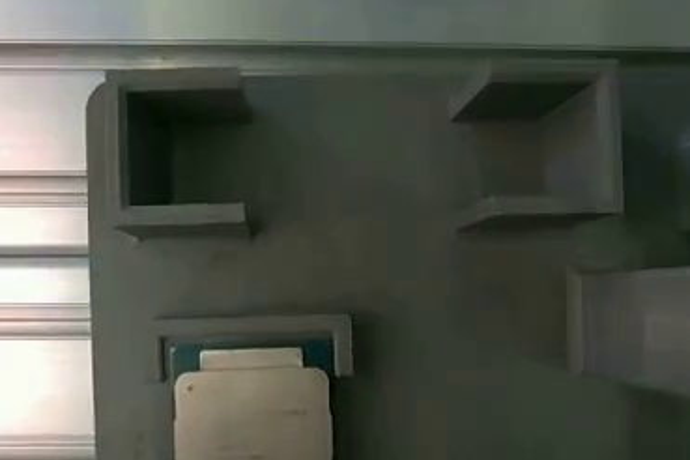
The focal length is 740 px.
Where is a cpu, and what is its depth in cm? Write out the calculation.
Location: (251, 434)
Edges: (174, 435), (333, 435)
Span in the image = 333 - 174 = 159 px
Real span ≈ 4.3 cm
Depth = focal length · real span / span in the image = 740 · 4.3 / 159 = 20.0 cm
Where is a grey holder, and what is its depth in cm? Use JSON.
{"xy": [341, 341], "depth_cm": 20.6}
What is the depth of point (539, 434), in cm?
22.1
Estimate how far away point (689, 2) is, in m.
0.23
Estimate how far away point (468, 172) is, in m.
0.22
